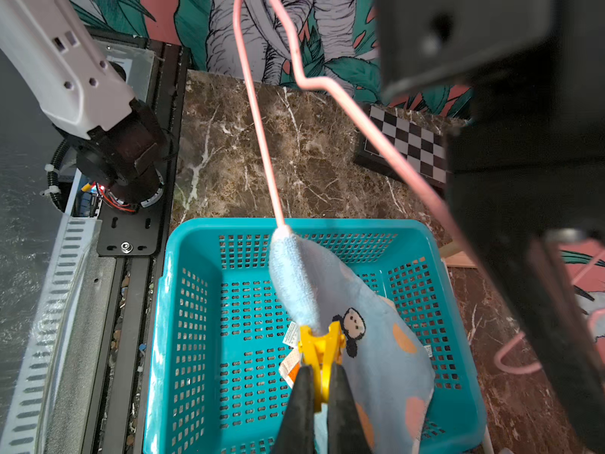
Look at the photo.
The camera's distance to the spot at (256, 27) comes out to 50.6cm.
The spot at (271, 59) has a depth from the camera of 56.0cm.
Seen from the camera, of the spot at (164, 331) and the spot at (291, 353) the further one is the spot at (291, 353).
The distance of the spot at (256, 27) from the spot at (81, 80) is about 38.5cm.
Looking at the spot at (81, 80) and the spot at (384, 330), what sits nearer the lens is the spot at (81, 80).
